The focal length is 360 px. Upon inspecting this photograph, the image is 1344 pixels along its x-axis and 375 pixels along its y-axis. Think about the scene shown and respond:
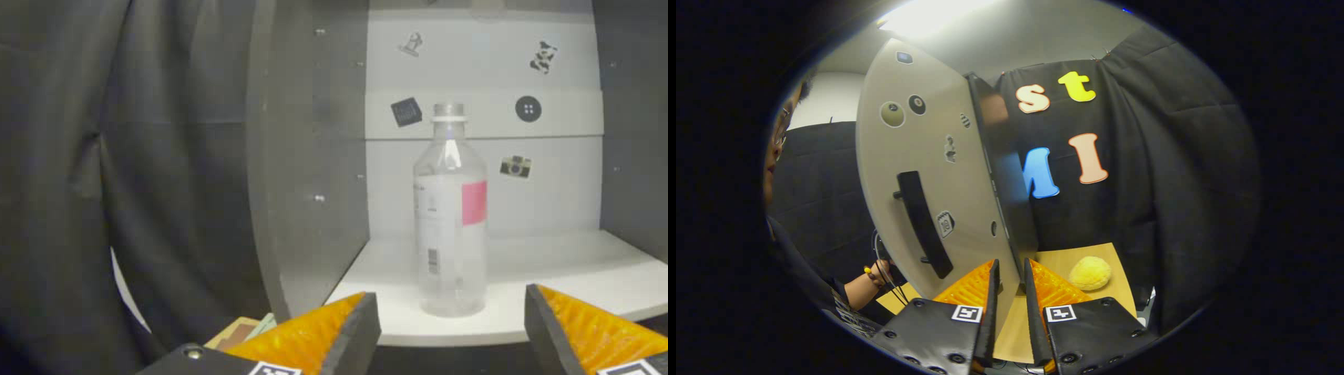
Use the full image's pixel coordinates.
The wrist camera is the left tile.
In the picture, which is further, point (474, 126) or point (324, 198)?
point (474, 126)

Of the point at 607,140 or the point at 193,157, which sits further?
the point at 193,157

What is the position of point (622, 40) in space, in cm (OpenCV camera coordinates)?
(37.7, -21.4, 31.3)

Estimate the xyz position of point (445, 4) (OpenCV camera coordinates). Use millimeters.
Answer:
(164, -329, 470)

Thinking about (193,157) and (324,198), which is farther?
(193,157)

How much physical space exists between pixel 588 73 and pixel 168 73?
951 mm

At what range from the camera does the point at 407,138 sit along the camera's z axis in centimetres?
52.3

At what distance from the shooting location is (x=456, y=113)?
0.276m

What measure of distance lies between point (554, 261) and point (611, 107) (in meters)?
0.274

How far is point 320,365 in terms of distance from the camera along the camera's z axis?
108mm

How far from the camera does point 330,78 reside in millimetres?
363

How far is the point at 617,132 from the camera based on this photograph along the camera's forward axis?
0.372 metres

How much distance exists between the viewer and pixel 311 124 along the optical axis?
31.8 centimetres

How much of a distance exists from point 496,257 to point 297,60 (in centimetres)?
35.6

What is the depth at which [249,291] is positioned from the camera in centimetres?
90.7

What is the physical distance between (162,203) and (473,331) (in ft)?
2.831

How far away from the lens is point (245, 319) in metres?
0.939
